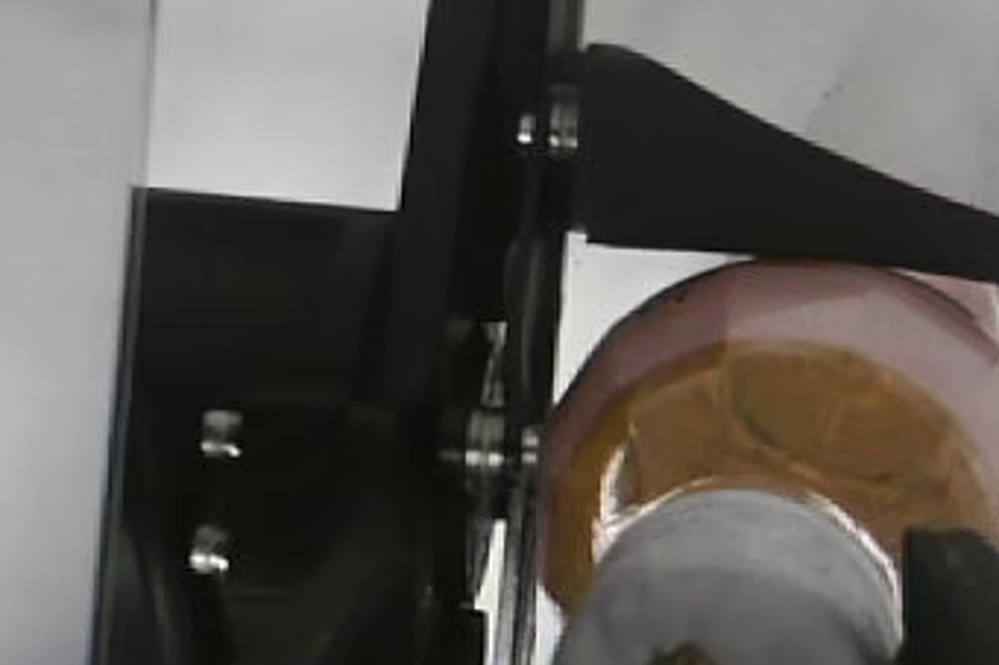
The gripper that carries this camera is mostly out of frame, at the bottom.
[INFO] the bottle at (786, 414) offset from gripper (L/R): 1.5 cm right
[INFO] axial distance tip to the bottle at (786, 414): 4.4 cm
